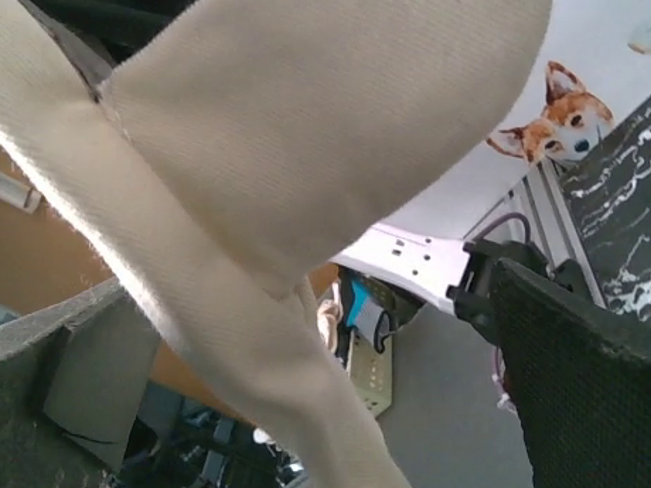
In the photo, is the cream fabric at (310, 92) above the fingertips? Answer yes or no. Yes.
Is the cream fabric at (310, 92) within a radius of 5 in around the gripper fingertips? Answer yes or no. Yes.
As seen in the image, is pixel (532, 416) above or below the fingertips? Below.
